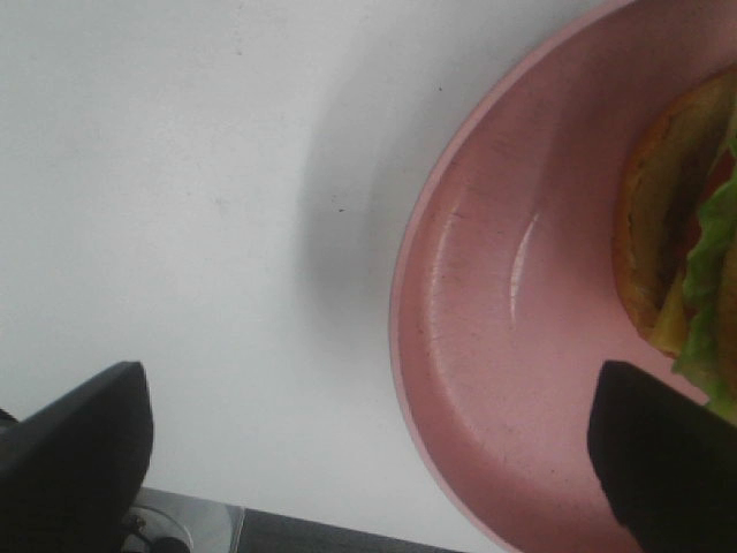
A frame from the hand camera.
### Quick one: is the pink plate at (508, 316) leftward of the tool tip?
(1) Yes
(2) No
(2)

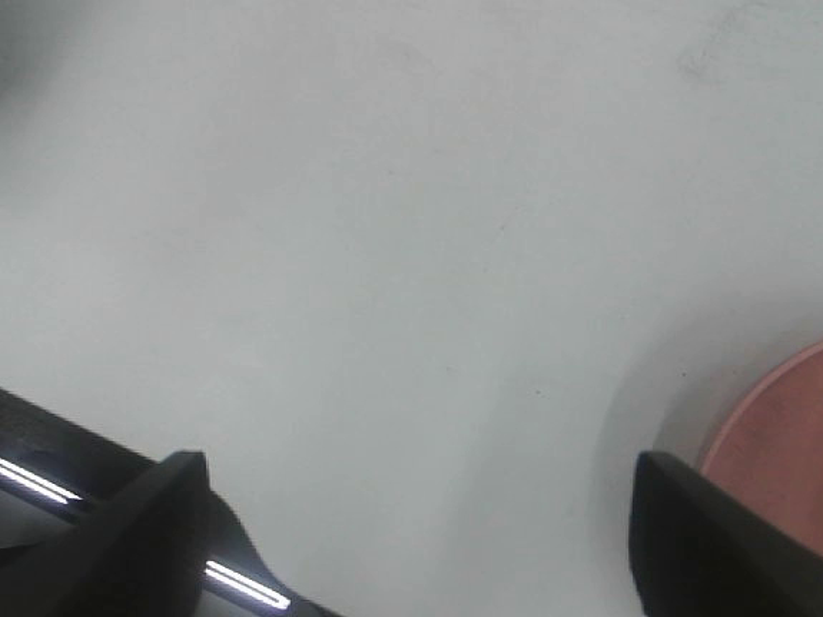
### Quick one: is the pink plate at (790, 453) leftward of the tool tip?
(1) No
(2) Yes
(1)

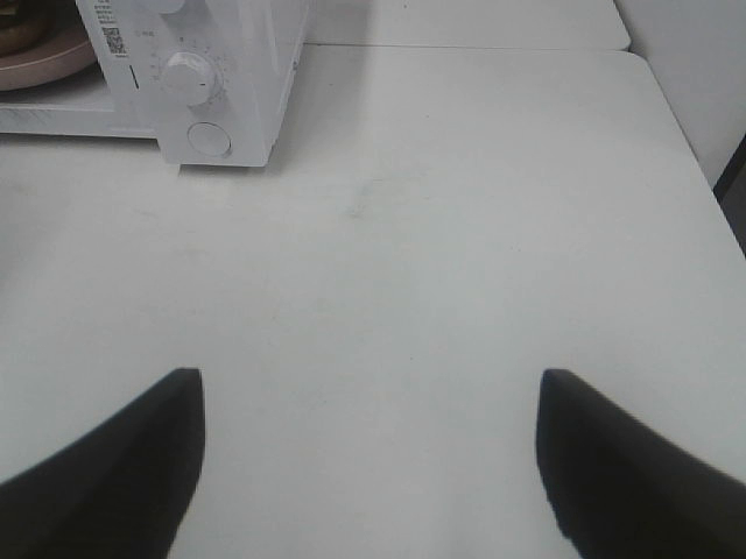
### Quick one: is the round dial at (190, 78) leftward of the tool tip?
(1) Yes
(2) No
(1)

